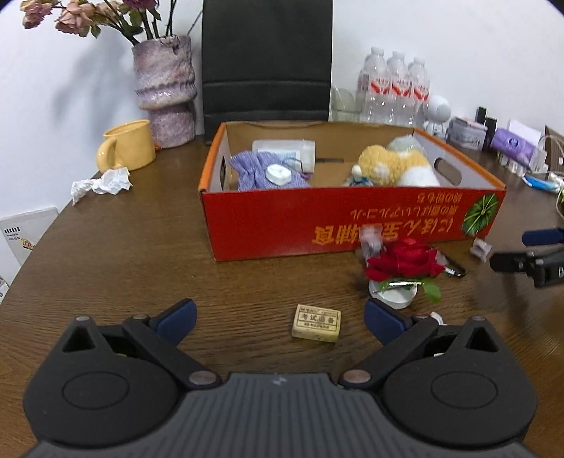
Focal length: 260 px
**Question:** Would you say the eraser located at column 316, row 322 is wider than 0.84 inches? Reply YES or NO.
**Answer:** YES

**Question:** Can you tell how far the plush located at column 391, row 166 is from the camera?
**Answer:** 12.3 inches

**Question:** At what distance from the camera does the eraser located at column 316, row 322 appear?
**Answer:** 6.7 inches

